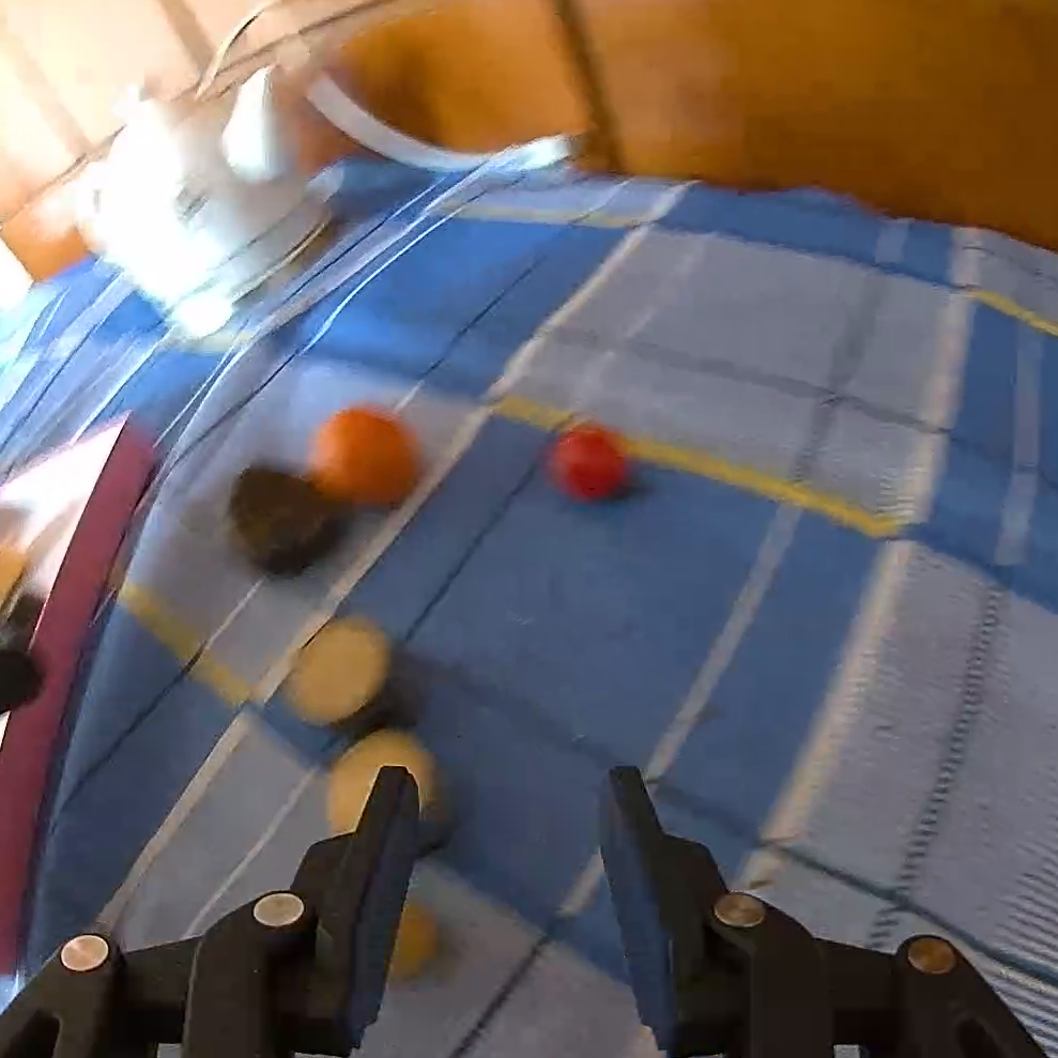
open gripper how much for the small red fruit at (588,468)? 2.7 cm
